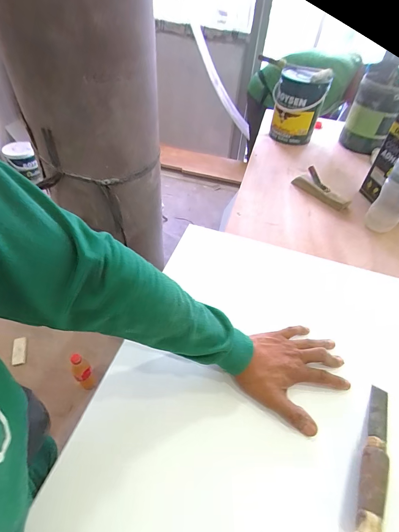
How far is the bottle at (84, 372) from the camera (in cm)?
92.1
